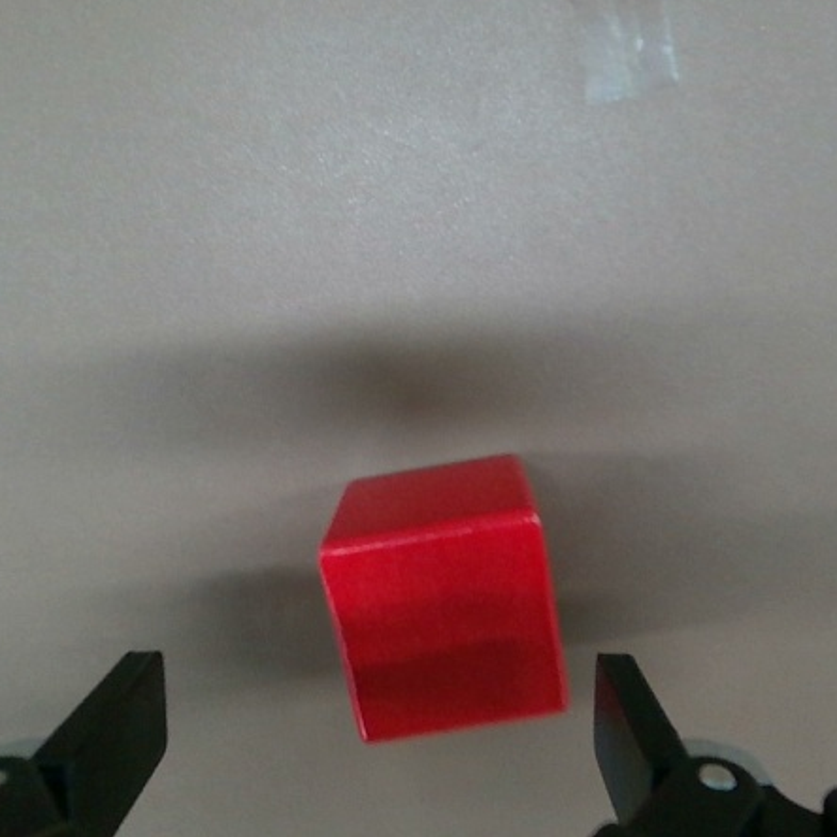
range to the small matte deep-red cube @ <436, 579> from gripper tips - 26 millimetres
